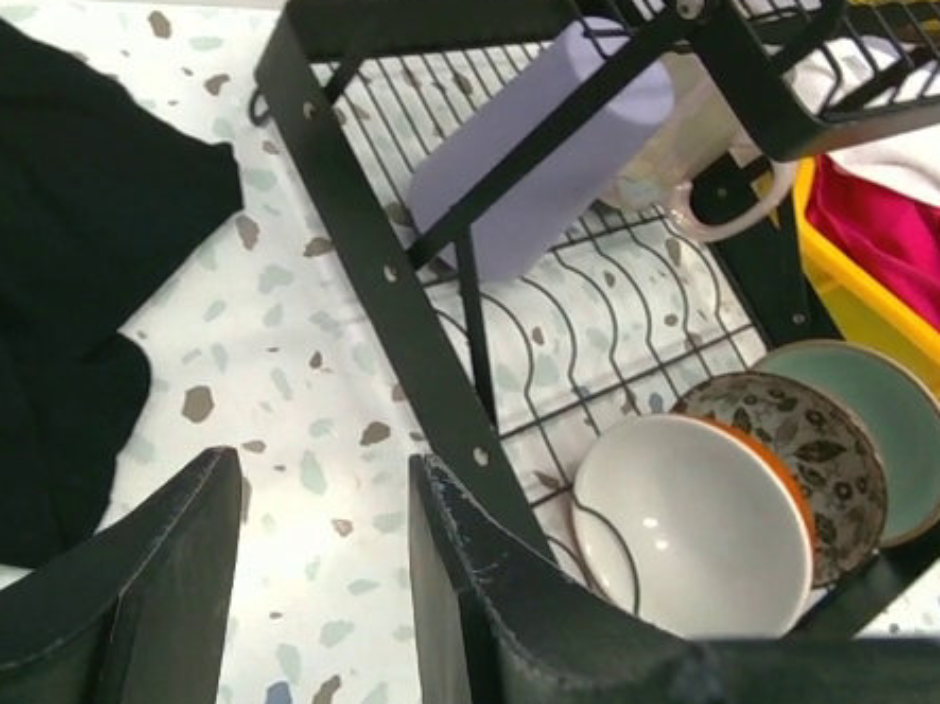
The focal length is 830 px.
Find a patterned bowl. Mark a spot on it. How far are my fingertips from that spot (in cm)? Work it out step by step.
Where the fingertips would meet: pixel (322, 468), depth ≈ 14.8 cm
Patterned bowl: pixel (813, 435), depth ≈ 44.6 cm
Forward = object depth − fingertip depth = 44.6 − 14.8 = 29.8 cm
Right of the fingertips ≈ 25.0 cm
Down from the fingertips ≈ 3.2 cm
Total distance = √(forward² + right² + down²) = √(29.8² + 25.0² + 3.2²) = 39.0 cm
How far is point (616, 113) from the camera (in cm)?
36.0
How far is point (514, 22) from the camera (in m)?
0.542
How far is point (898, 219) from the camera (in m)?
0.590
